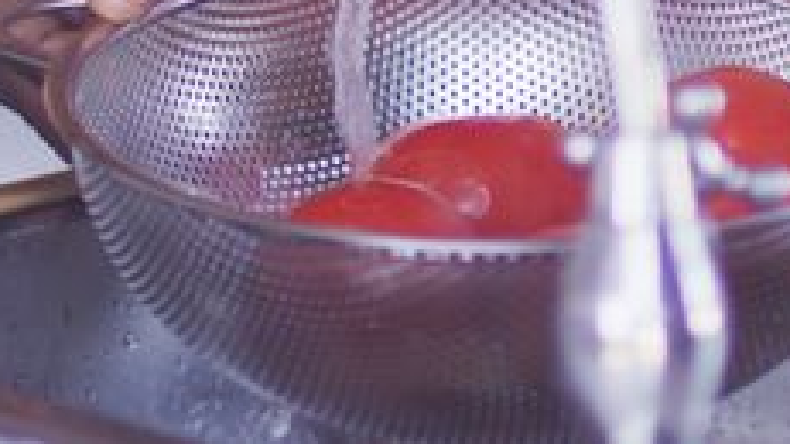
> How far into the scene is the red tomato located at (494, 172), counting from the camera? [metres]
1.34 metres
